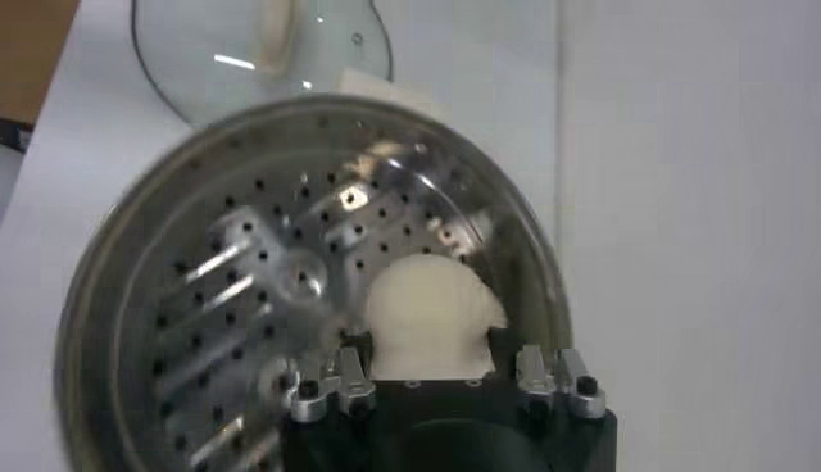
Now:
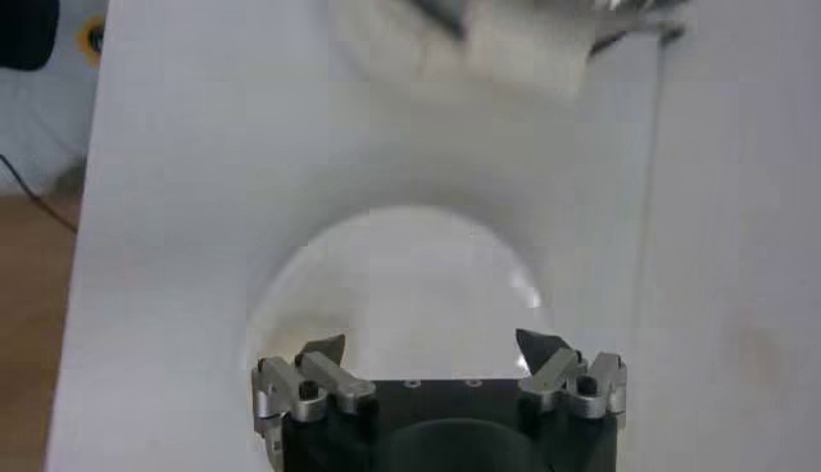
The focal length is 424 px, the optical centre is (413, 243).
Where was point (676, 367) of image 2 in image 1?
out of view
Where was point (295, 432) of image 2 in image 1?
on the gripper
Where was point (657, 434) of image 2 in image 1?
out of view
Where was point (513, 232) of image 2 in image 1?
out of view
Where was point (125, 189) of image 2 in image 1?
out of view
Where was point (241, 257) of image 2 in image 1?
out of view
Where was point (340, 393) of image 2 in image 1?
on the gripper
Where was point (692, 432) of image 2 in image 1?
out of view
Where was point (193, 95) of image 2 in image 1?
out of view
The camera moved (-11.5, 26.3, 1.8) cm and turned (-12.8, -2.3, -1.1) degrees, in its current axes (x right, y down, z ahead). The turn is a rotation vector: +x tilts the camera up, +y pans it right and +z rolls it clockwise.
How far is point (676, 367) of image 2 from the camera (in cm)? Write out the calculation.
Same point in image 1: out of view, so can't triangulate
Depth ~ 48.5 cm
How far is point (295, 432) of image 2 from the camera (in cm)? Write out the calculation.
Same point in image 1: it moves with the camera, so can't triangulate
Depth ~ 14.2 cm
